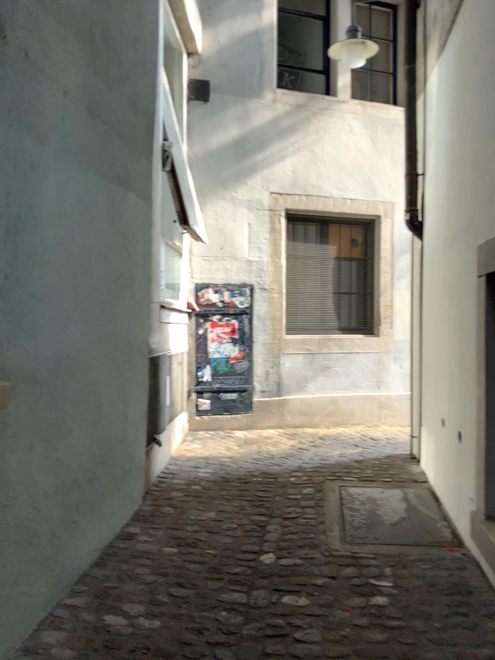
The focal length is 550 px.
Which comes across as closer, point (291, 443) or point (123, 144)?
point (123, 144)

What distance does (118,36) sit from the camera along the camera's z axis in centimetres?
287

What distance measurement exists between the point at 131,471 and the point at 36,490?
1121 mm

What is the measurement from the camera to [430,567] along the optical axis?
2668 millimetres

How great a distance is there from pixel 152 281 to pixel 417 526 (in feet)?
7.46

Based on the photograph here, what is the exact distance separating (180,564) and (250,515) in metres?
0.70

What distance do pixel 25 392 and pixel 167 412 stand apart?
224 centimetres

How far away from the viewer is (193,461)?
430 cm

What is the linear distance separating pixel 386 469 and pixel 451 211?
198cm

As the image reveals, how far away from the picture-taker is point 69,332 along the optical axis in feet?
8.06

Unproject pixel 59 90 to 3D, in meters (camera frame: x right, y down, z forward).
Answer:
(-0.80, -1.01, 2.31)

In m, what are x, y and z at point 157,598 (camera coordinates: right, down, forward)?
(-0.41, 1.20, 2.43)

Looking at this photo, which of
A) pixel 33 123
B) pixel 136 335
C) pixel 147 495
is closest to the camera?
pixel 33 123

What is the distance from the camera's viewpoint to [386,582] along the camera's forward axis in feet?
8.35

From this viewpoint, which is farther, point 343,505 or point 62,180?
point 343,505

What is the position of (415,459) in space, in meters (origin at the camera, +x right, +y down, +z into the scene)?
(1.33, 1.05, 4.37)

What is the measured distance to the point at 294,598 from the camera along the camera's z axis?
96.3 inches

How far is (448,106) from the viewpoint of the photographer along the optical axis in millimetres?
3334

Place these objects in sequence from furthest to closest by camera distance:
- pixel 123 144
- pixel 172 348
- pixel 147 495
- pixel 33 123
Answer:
pixel 172 348 → pixel 147 495 → pixel 123 144 → pixel 33 123

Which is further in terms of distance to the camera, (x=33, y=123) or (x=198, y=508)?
(x=198, y=508)

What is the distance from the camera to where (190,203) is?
4.52m

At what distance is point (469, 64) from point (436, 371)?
1893mm

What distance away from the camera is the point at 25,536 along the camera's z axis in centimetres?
211
